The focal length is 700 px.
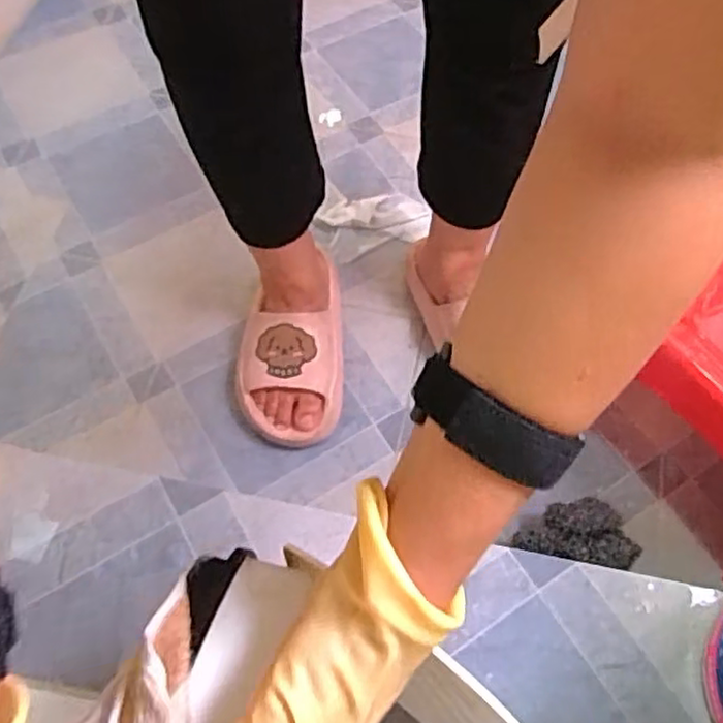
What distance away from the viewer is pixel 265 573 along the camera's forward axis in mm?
367

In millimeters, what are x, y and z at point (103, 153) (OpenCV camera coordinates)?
(-355, -294, 1047)

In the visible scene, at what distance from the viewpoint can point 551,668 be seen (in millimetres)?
537

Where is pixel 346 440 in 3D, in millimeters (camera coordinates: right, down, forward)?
(-12, 91, 808)

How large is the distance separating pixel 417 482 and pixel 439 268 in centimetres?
56.5

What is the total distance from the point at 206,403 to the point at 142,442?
0.271 feet

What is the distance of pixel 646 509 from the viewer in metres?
0.76

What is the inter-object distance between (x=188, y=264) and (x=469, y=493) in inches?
29.74

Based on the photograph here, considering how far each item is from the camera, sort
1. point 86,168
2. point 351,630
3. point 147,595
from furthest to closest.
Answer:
point 86,168, point 147,595, point 351,630

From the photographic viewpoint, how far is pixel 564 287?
0.728ft

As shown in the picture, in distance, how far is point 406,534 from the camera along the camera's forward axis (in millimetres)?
267

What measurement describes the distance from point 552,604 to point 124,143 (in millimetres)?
868

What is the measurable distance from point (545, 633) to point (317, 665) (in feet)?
1.11

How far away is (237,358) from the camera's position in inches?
32.95

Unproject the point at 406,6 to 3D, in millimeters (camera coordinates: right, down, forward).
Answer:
(84, -607, 1195)

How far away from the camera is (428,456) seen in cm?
26.5

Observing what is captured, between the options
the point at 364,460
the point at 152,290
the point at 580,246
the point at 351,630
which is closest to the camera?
the point at 580,246

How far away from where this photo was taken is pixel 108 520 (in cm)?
61.5

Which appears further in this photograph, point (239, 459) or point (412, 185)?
point (412, 185)

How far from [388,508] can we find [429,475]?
1.17 inches

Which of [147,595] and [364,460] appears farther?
[364,460]

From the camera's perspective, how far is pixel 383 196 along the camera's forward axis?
0.95m

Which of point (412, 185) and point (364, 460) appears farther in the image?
point (412, 185)
